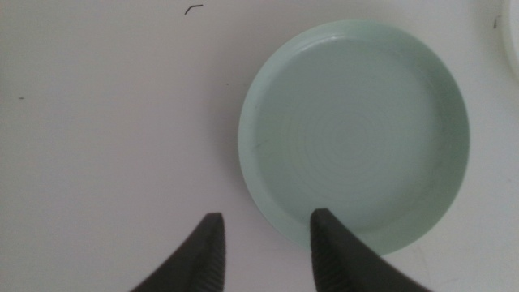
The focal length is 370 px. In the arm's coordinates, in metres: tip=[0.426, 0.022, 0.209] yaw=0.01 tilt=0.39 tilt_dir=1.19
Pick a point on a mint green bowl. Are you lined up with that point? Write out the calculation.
Mint green bowl: pixel (355, 133)
Where the gripper would land: (231, 183)
Offset right in the image ≈ 0.103 m
Offset up in the image ≈ 0.038 m
Image right, in the arm's axes = (cos(yaw), sin(yaw)) = (cos(0.01), sin(0.01)) = (1.000, 0.010)
Image up, in the arm's axes = (-sin(yaw), cos(yaw)) = (-0.010, 1.000)
Move = offset right × image right + offset up × image up = 0.103 × (1.000, 0.010) + 0.038 × (-0.010, 1.000) = (0.103, 0.039) m
Goal = tip + move = (0.426, 0.022) + (0.103, 0.039) = (0.529, 0.061) m
Length of the move = √(0.103² + 0.039²) = 0.110 m
Lined up (within 0.02 m)? 0.110 ≥ 0.02, so no
